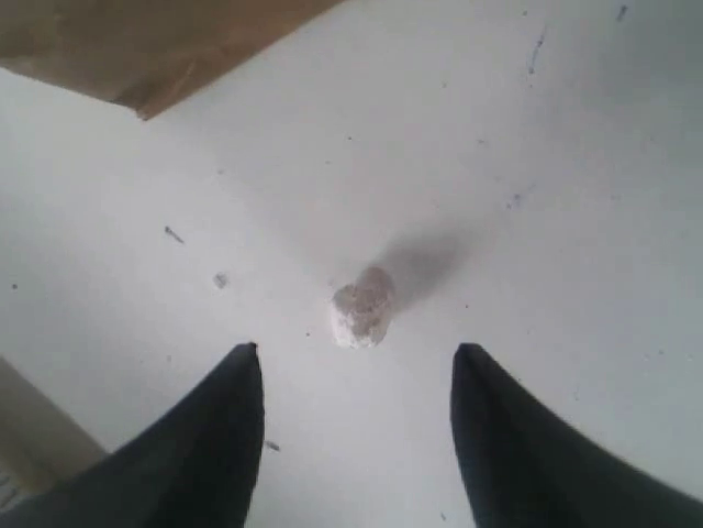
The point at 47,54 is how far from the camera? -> around 9.9 centimetres
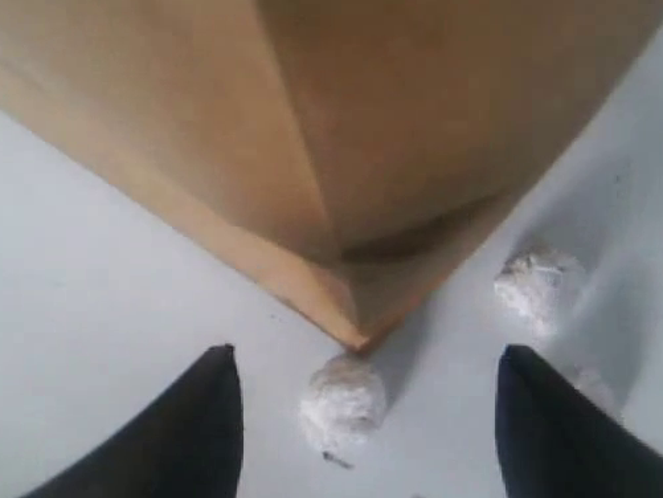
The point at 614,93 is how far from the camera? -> around 16.5 centimetres
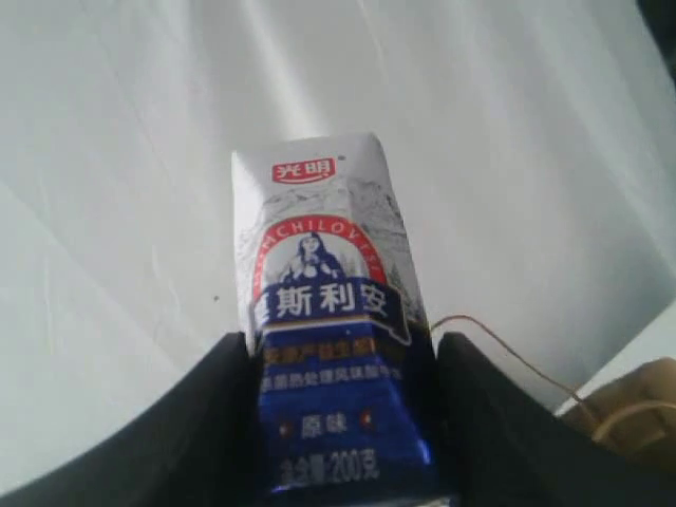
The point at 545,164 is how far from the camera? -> around 77.7 centimetres
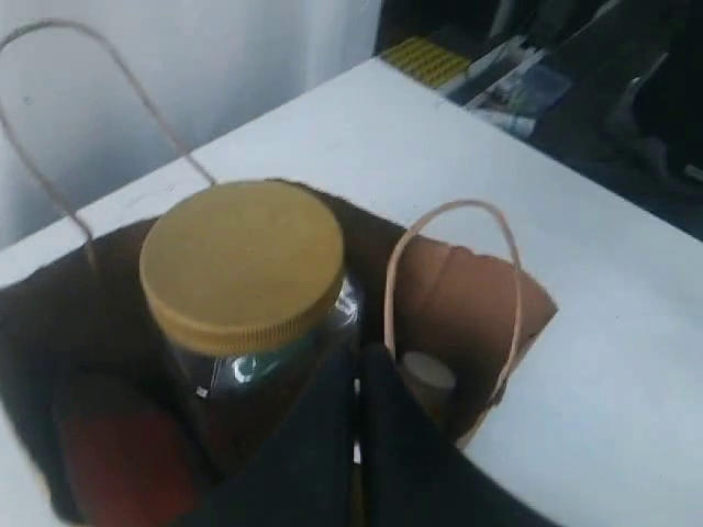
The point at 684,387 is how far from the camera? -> around 57.3 centimetres
